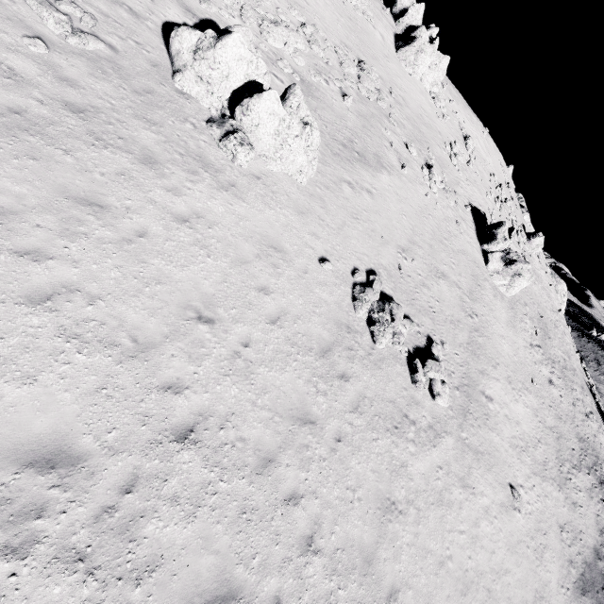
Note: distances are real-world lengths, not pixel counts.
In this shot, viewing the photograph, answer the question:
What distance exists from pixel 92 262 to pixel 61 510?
16.4 feet

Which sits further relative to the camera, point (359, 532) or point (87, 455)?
point (359, 532)

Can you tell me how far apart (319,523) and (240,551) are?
230 centimetres

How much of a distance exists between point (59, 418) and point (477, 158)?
45.3 m

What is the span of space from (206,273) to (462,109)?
46033 millimetres

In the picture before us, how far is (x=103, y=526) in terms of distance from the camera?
5.41 m

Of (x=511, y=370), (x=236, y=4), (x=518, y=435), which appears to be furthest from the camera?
(x=511, y=370)

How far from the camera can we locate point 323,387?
392 inches

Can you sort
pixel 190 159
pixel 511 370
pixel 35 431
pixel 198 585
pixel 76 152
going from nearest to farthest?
pixel 35 431 → pixel 198 585 → pixel 76 152 → pixel 190 159 → pixel 511 370

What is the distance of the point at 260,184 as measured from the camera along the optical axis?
39.6 ft

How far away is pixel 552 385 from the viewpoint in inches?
995

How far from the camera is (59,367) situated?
602 cm

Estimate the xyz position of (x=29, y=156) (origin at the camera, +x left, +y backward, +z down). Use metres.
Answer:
(6.65, -7.37, -3.56)

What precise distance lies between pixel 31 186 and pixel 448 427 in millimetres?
16730

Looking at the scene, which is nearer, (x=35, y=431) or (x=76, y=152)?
(x=35, y=431)

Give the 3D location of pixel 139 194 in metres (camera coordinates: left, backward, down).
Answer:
(4.70, -8.71, -3.09)

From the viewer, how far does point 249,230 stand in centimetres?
1076

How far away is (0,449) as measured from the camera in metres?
5.07

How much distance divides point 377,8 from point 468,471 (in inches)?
1615

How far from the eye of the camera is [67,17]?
31.0 ft

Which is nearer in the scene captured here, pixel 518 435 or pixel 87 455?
pixel 87 455

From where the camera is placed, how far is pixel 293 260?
11.6m

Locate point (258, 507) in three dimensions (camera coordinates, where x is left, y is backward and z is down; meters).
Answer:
(1.04, -7.14, 4.85)
